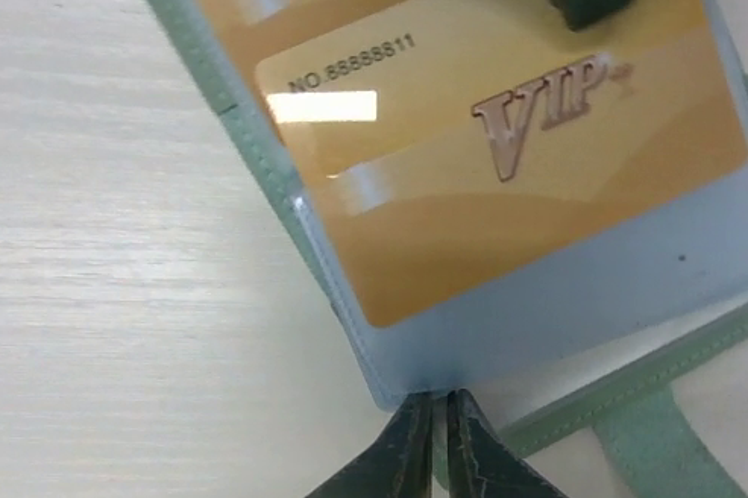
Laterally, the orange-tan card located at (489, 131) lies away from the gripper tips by 0.010 m right.
